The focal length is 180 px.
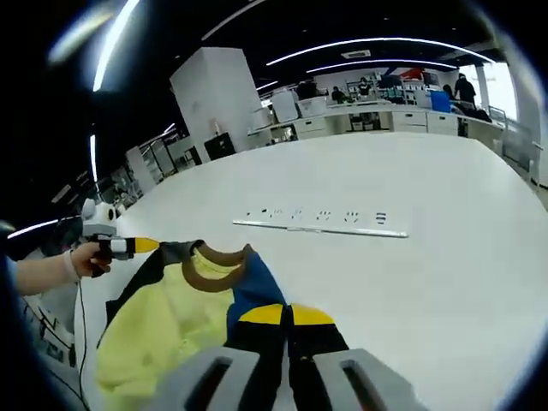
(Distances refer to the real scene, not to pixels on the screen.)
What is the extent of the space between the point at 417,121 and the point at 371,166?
1.71 metres

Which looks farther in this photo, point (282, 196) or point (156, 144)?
point (156, 144)

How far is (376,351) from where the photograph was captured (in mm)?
100

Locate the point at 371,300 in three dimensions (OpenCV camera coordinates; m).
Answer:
(0.081, 0.075, 0.140)

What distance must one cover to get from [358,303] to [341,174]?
0.28 m

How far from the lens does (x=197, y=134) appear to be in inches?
102.49

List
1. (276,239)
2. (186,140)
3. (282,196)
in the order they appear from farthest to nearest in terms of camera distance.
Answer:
1. (186,140)
2. (282,196)
3. (276,239)

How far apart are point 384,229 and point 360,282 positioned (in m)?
0.08

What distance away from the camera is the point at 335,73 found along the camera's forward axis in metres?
4.07

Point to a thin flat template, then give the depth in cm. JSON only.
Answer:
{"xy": [321, 221], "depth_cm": 25.7}

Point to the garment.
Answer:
[163, 325]

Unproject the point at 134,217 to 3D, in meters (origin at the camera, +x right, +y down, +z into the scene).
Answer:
(-0.804, -0.013, 0.729)

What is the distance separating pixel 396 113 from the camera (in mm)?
1333

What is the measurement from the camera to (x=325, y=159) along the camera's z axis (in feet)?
1.50

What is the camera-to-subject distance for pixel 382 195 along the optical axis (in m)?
0.26

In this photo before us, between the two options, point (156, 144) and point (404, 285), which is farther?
point (156, 144)

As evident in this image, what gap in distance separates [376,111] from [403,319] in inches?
81.03

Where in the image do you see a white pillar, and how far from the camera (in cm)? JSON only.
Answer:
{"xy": [218, 98], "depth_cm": 209.4}

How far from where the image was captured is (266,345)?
2.49 inches

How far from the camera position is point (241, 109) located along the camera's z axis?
2.42m
